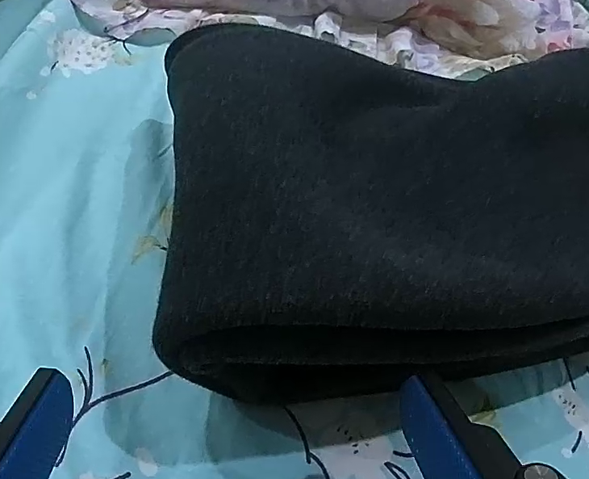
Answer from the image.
Range to the spot at pixel 430,158? Roughly is fine. 17 centimetres.
Range to the spot at pixel 574,228? Roughly is fine. 16 centimetres.
Range to the spot at pixel 587,162? Roughly is fine. 18 centimetres.
Range to the spot at pixel 244,14? Roughly is fine. 33 centimetres.
Range to the spot at pixel 200,346? Roughly is fine. 12 centimetres.
